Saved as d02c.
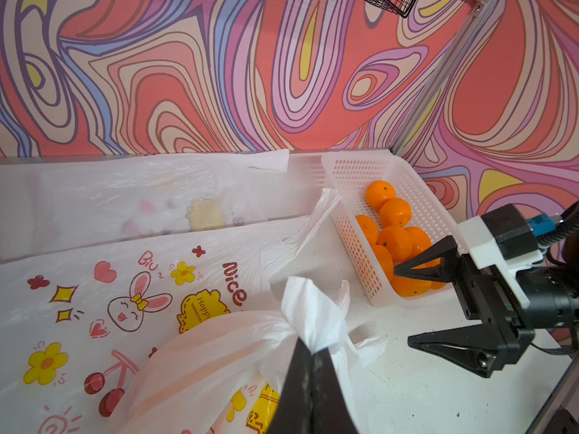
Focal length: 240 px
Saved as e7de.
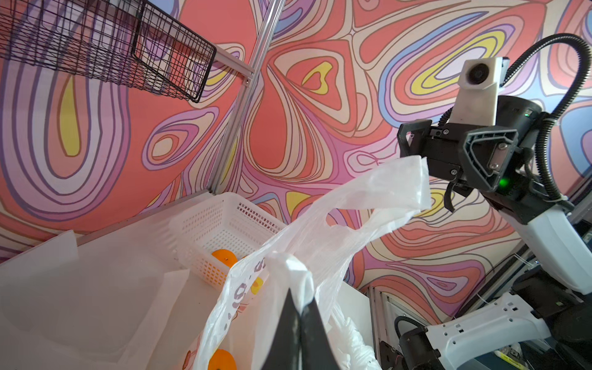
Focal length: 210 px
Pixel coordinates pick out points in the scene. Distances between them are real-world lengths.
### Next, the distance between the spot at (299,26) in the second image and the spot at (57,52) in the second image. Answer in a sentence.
It comes to 592 millimetres.

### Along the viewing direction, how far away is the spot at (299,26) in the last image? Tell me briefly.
Roughly 671 millimetres from the viewpoint.

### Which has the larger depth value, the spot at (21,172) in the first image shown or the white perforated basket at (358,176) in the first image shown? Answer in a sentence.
The farther one is the white perforated basket at (358,176) in the first image shown.

